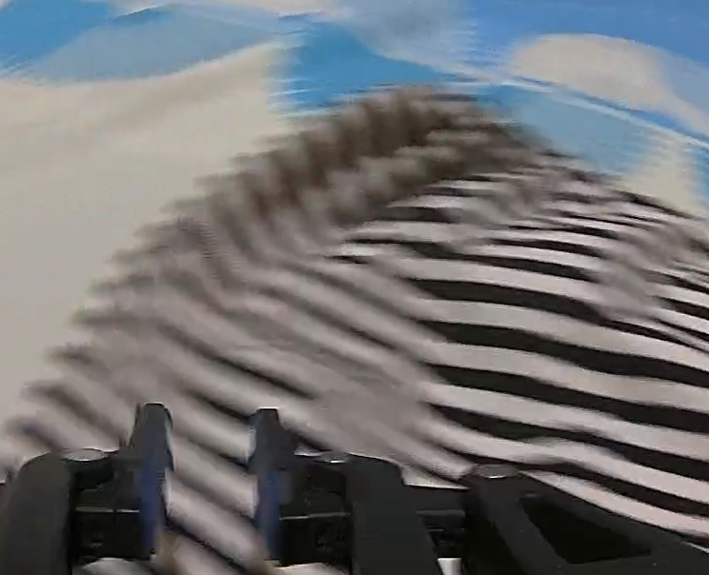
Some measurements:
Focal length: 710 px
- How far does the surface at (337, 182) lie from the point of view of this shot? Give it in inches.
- 11.7 inches
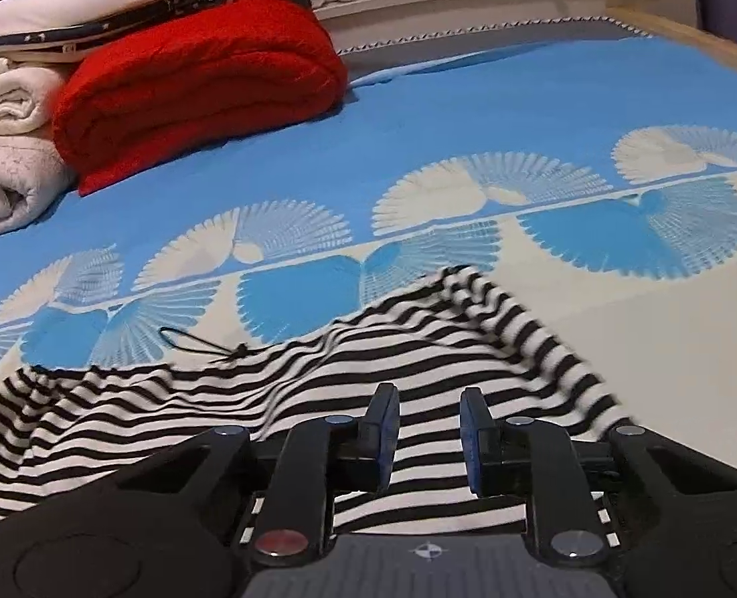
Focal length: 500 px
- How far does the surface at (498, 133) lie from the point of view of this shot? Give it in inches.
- 26.5 inches
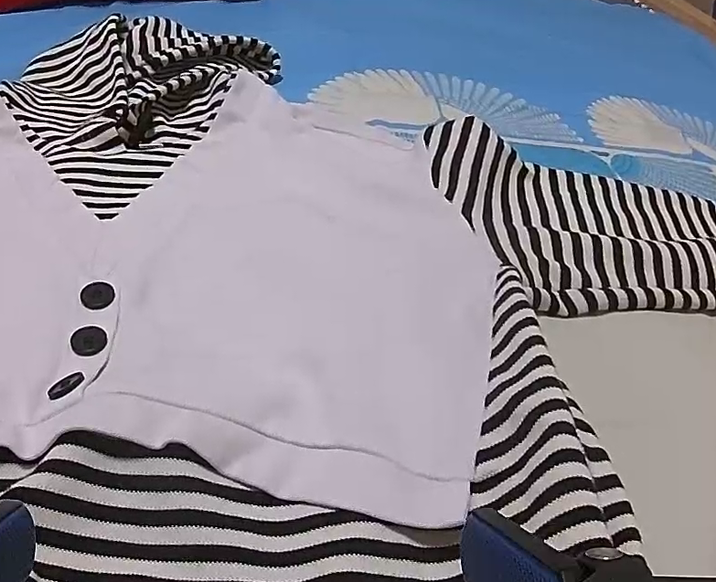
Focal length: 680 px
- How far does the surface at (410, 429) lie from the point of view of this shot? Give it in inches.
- 12.6 inches
